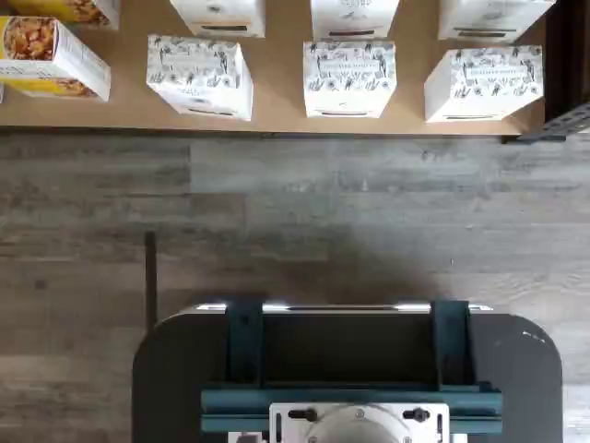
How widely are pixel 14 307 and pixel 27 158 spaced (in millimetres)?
269

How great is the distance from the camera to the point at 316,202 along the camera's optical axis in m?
0.99

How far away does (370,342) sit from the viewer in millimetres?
650

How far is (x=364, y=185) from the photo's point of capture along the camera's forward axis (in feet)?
3.25

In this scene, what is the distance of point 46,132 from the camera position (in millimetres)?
1006

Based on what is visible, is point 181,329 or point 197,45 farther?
point 197,45

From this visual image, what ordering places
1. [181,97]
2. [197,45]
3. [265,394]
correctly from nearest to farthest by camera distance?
[265,394], [197,45], [181,97]

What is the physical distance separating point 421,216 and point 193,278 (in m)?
0.42

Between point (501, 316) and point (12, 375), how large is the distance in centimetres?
85.0

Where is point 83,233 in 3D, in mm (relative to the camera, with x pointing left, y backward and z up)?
(394, -1003, -4)

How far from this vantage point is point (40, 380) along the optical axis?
1004 millimetres

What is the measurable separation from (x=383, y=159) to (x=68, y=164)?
56.6 centimetres

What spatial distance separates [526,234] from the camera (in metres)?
0.98

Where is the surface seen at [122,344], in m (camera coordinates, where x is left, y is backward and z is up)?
(0.324, -1.000, -0.202)

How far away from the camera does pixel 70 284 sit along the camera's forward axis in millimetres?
1003

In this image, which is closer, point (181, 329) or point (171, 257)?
point (181, 329)

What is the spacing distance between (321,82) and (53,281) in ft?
2.01

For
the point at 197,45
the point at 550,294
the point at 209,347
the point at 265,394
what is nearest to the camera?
the point at 265,394

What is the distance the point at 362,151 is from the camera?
3.252 feet

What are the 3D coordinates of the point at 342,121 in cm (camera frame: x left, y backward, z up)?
(-6.6, -91.8, 18.2)

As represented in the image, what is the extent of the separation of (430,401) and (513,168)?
544 mm

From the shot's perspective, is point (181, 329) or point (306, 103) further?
point (306, 103)

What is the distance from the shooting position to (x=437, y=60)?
2.991ft
